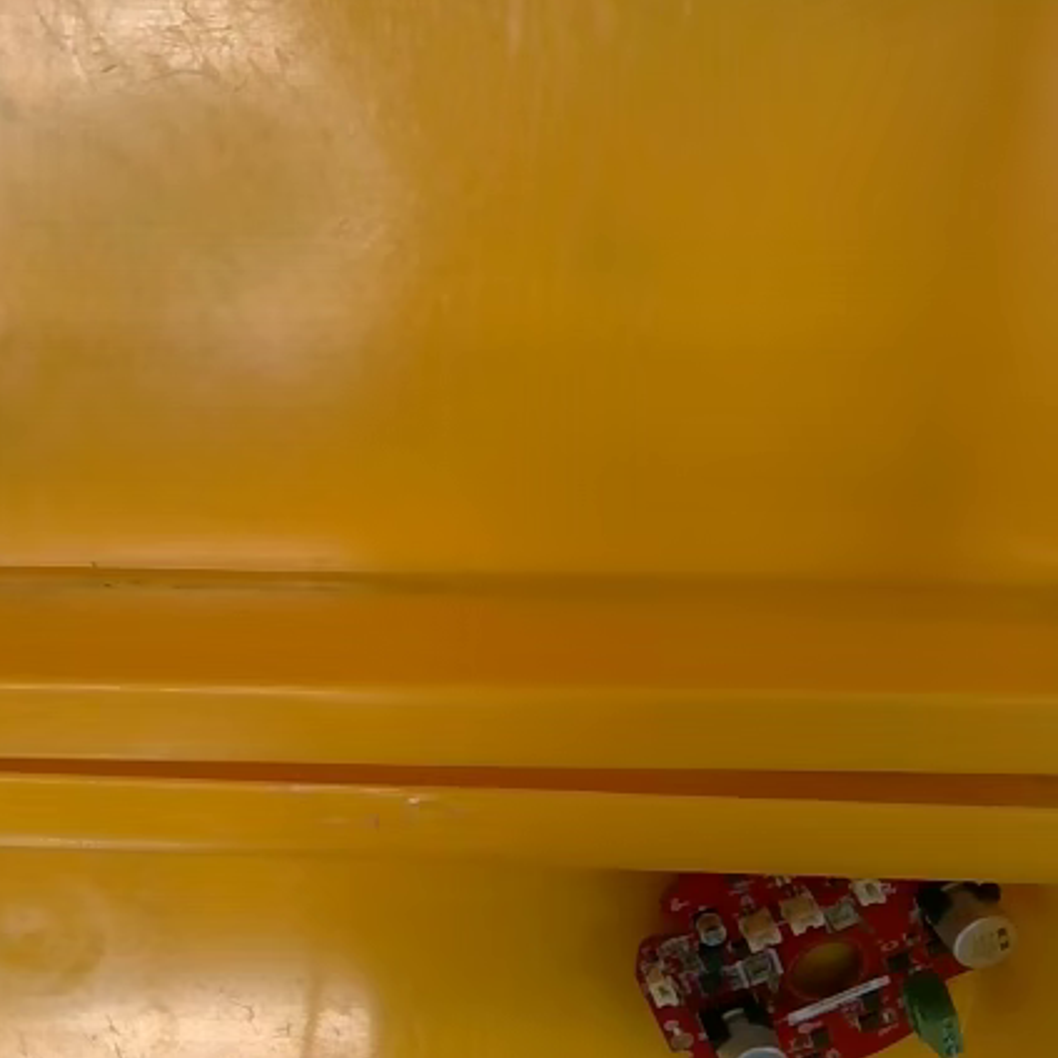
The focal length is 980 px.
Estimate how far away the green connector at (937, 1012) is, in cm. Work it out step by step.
Actual size: about 1.2 cm
Edge pixels: (911, 1023), (955, 1006)
Size in the image = sqrt((955 - 911)^2 + (1023 - 1006)^2) = 47 px
Depth = focal length * actual size / size in the image = 980 * 1.2 / 47 = 25.0 cm
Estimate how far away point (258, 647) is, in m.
0.19
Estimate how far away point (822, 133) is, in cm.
19.9
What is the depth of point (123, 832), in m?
0.18
